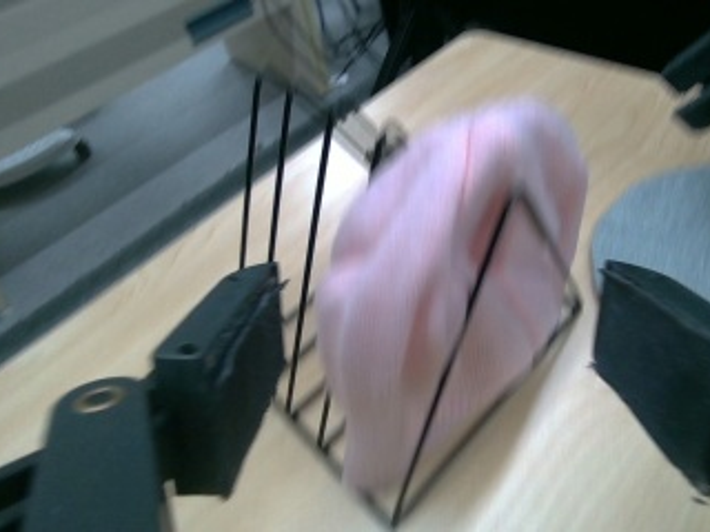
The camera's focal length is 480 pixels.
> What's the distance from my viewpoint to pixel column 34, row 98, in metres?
From where the picture was taken, pixel column 34, row 98 is about 1.134 m away.
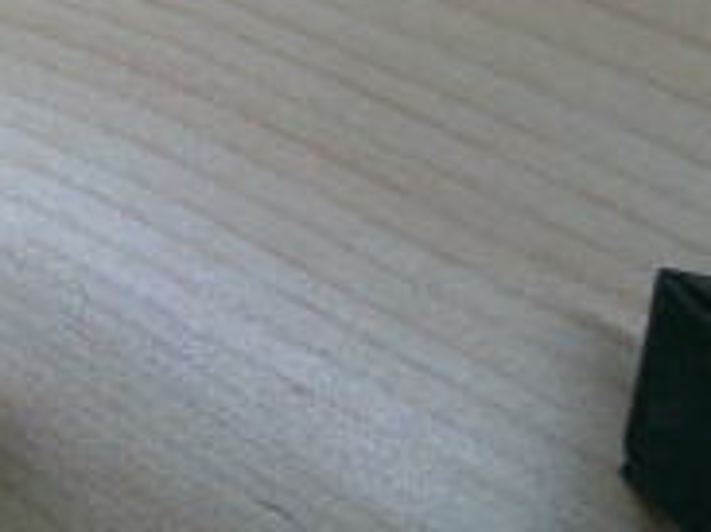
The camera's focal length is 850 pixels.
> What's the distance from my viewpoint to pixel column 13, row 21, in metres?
From where the picture was taken, pixel column 13, row 21 is about 0.124 m away.
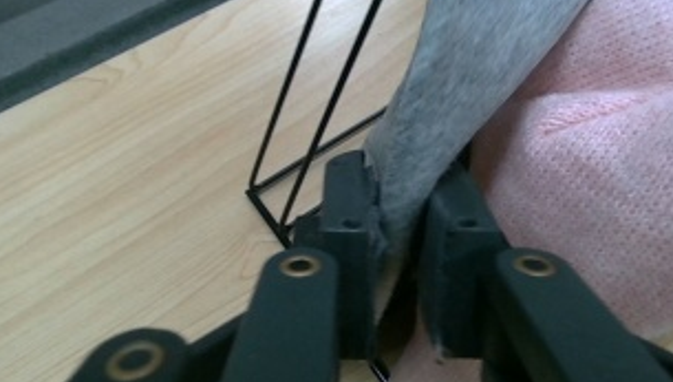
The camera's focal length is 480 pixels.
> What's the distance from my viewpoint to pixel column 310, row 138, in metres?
From where the picture was taken, pixel column 310, row 138 is about 0.280 m away.
